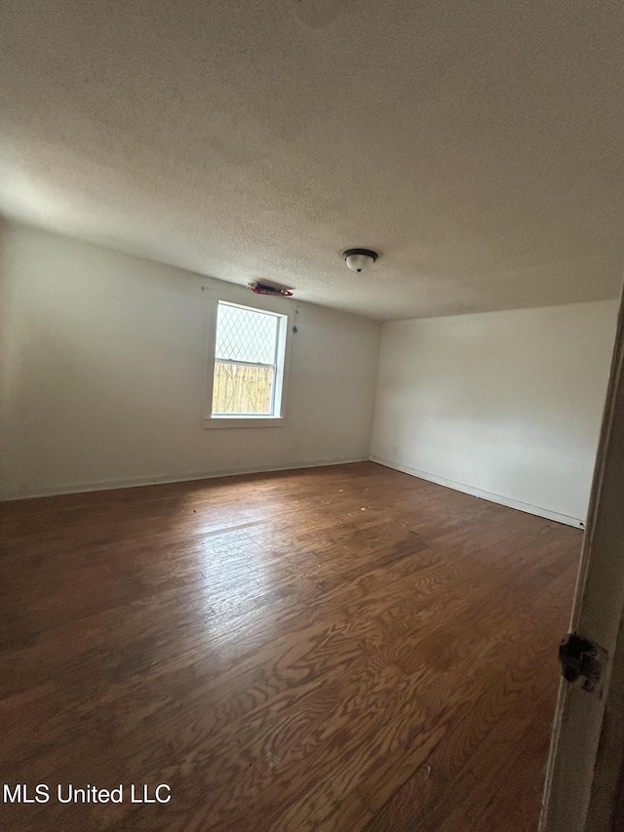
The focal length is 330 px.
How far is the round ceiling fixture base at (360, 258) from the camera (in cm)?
258.2
